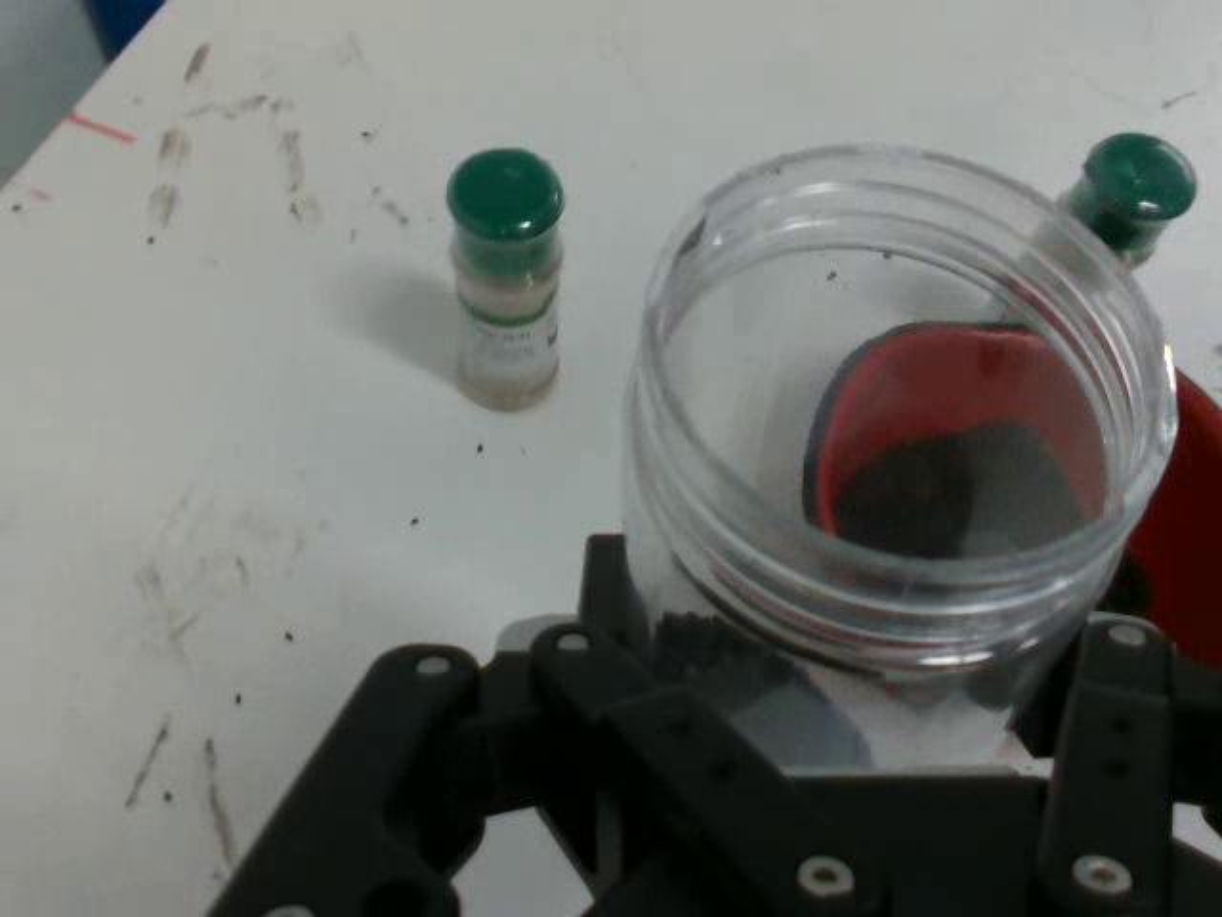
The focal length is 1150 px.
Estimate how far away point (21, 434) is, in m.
0.422
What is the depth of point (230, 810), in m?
0.364
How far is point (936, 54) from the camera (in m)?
0.559
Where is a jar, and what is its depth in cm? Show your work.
Location: (503, 195)
Opposite edges: (457, 279), (558, 279)
Apparent size = 558 − 457 = 101 px
Real size ≈ 3.4 cm
Depth = focal length × real size / apparent size = 1150 × 3.4 / 101 = 38.7 cm
